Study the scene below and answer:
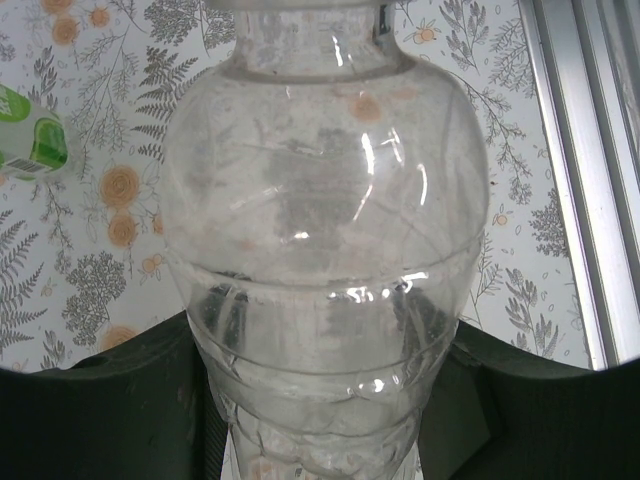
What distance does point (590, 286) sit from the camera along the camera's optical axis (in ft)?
0.97

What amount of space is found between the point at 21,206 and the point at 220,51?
0.792 feet

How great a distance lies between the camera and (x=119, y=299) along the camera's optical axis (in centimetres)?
34.8

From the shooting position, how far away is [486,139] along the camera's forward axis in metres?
0.32

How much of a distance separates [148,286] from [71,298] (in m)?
0.08

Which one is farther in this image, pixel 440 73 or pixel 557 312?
pixel 440 73

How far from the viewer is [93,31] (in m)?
0.38

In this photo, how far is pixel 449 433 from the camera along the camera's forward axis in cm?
8.0

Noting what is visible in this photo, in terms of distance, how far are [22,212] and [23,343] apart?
123 millimetres

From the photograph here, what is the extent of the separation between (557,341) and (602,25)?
25.7 cm

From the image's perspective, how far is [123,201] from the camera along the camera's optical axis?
0.36 meters

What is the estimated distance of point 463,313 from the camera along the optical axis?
1.006 feet

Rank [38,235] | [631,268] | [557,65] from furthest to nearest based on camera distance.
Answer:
[38,235] > [557,65] > [631,268]

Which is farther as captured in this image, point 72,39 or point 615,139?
point 72,39

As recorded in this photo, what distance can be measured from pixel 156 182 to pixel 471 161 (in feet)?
0.90

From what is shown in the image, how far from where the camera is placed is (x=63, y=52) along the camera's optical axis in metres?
0.39

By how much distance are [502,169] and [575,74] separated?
9.8 centimetres

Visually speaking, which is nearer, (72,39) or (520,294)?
(520,294)

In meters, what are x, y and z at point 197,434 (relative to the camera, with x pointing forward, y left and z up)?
(0.087, 0.027, -0.043)

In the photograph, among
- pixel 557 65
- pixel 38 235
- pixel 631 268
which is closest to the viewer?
pixel 631 268

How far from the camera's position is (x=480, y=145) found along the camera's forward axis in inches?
12.51

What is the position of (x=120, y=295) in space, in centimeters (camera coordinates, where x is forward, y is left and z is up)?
(34.8, 17.5, -4.9)

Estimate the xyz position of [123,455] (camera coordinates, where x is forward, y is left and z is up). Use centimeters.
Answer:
(5.7, 2.8, -3.1)
